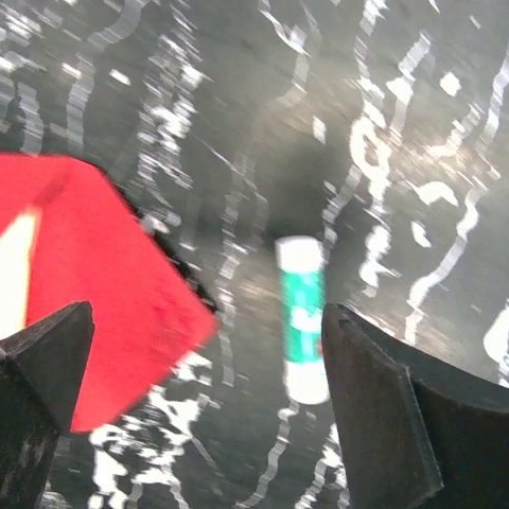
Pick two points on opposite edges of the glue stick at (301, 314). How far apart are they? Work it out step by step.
Real size ≈ 8.6 cm
Opposite edges: (298, 236), (306, 403)
Size in the image = √((306 - 298)² + (403 - 236)²) = 167 px
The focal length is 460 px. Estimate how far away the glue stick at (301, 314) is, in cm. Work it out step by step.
Distance from the camera = focal length × real size / size in the image = 460 × 8.6 / 167 = 23.7 cm
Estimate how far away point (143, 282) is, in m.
0.25
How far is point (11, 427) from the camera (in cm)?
9.3
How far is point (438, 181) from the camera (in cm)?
21.2
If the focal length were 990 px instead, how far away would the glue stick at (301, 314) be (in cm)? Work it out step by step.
Distance from the camera = focal length × real size / size in the image = 990 × 8.6 / 167 = 51.0 cm
